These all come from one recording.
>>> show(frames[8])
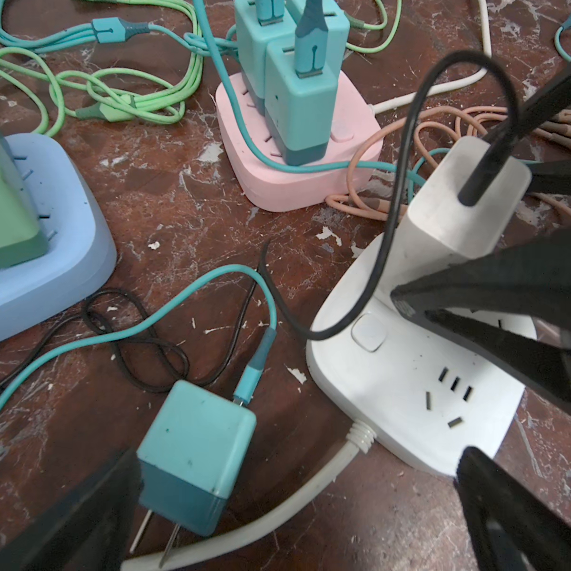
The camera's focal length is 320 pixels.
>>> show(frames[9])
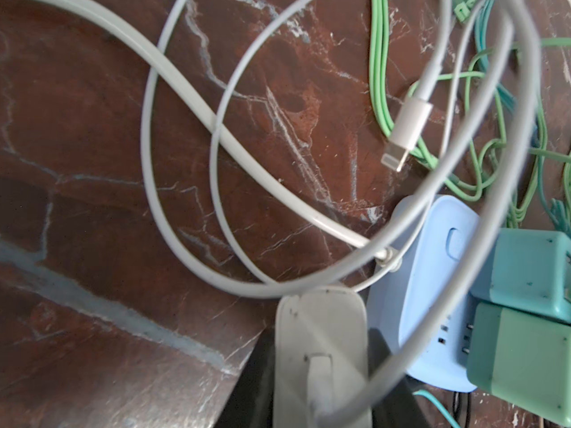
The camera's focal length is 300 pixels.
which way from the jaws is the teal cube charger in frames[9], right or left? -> Right
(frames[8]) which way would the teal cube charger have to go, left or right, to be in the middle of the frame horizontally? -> Right
